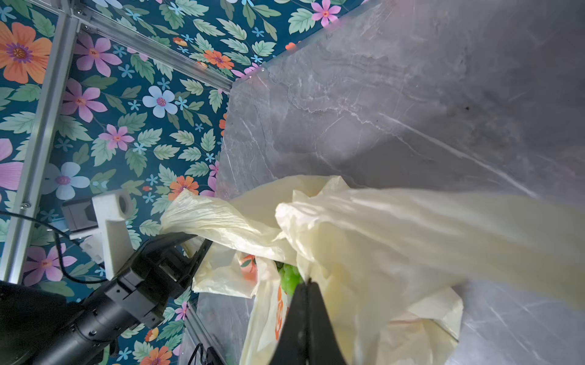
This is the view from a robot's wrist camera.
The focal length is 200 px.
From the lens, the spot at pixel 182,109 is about 0.678 meters away.
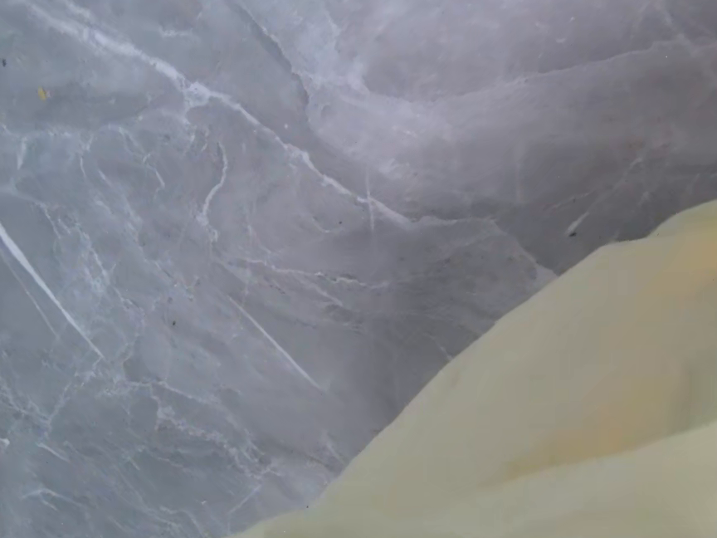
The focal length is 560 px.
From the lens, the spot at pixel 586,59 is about 0.222 meters away.
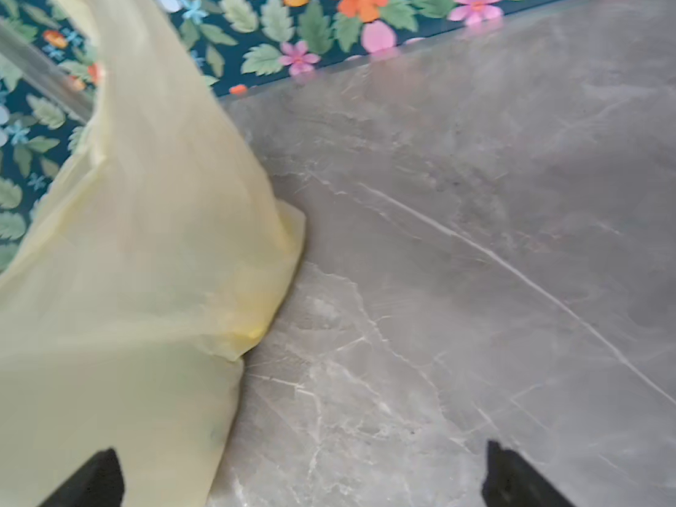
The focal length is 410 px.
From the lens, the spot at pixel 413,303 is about 0.382 meters away.
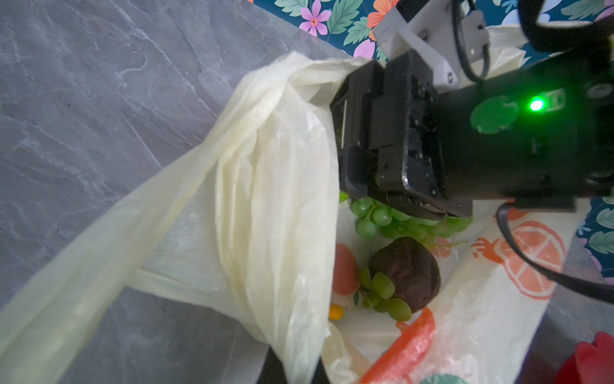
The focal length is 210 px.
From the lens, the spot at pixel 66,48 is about 0.193 meters away.
